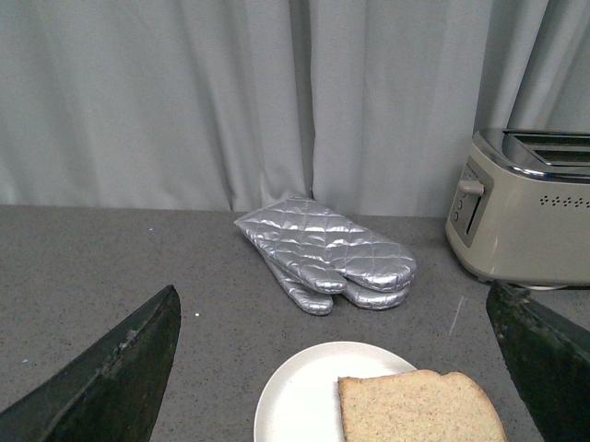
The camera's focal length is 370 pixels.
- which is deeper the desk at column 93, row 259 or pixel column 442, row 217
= pixel column 442, row 217
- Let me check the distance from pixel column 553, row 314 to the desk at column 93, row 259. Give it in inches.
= 23.7
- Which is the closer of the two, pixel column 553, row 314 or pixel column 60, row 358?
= pixel column 553, row 314
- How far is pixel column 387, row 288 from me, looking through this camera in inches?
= 18.7
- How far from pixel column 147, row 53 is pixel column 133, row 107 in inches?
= 3.5
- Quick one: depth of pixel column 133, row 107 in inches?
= 23.4
